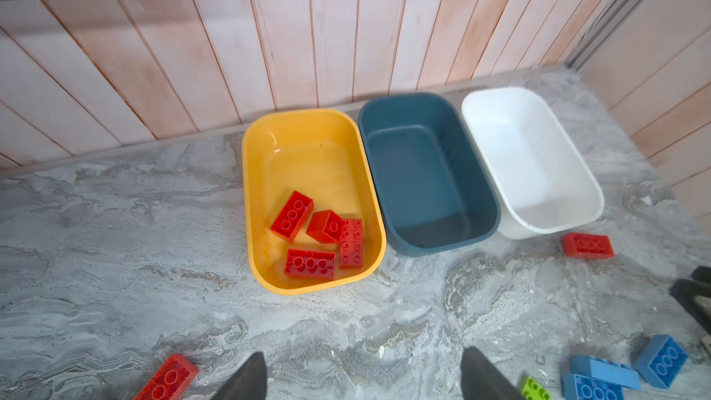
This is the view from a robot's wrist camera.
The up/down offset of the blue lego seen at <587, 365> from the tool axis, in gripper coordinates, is 22.3 cm down.
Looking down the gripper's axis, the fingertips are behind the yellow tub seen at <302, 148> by 36.4 cm.
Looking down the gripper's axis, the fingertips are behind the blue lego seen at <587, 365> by 14.9 cm.
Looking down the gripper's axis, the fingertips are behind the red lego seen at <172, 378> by 11.7 cm.
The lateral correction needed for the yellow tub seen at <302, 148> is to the left.
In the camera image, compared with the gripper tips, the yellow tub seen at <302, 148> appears higher.
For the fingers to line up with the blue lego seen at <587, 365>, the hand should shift 28.1 cm right.
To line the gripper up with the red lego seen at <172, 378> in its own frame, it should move 21.1 cm left and 19.6 cm down.
